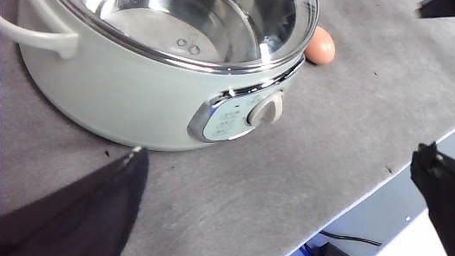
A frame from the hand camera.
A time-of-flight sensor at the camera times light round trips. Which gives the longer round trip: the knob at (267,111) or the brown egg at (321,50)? The brown egg.
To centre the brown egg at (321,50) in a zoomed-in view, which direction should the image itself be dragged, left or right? Left.
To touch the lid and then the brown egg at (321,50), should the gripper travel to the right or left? Right.
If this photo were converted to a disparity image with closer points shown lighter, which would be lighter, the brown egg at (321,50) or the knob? The knob.
